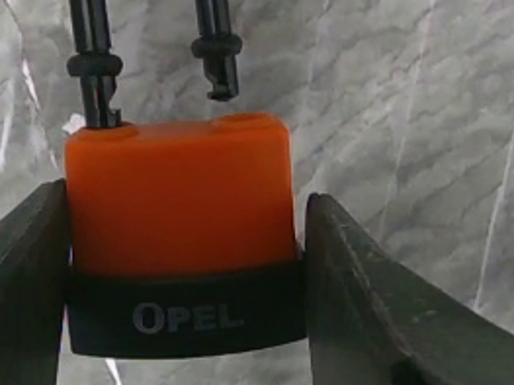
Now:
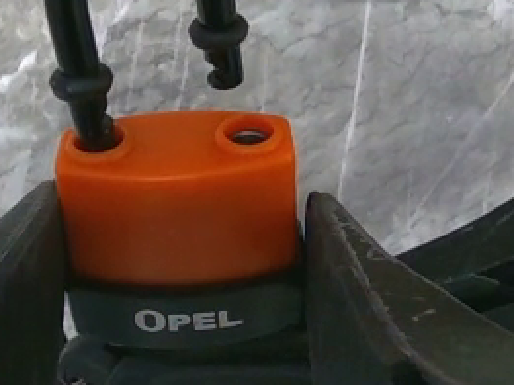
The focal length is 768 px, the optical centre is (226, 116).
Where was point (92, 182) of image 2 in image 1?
moved
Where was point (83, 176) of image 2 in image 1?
moved
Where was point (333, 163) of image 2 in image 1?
out of view
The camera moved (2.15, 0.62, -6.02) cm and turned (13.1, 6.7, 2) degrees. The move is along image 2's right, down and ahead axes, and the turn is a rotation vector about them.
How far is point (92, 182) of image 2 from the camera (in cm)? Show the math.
In image 1: it moved, so can't triangulate
Estimated depth ~ 13.2 cm
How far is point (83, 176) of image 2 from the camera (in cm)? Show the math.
In image 1: it moved, so can't triangulate
Estimated depth ~ 13.2 cm
